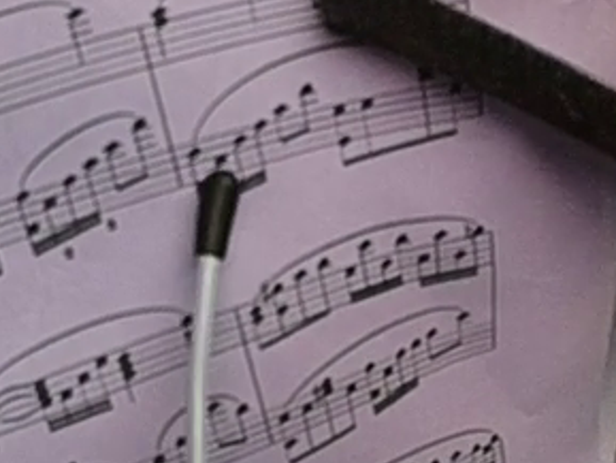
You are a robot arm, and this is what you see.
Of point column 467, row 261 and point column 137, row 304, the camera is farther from point column 467, row 261.
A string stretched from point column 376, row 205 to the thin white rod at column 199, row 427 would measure 4.4 centimeters.
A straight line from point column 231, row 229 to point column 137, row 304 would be 1.7 centimeters long.
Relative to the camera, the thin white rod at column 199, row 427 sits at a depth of 9.4 centimeters.
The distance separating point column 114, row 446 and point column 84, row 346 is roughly 1.6 centimeters.
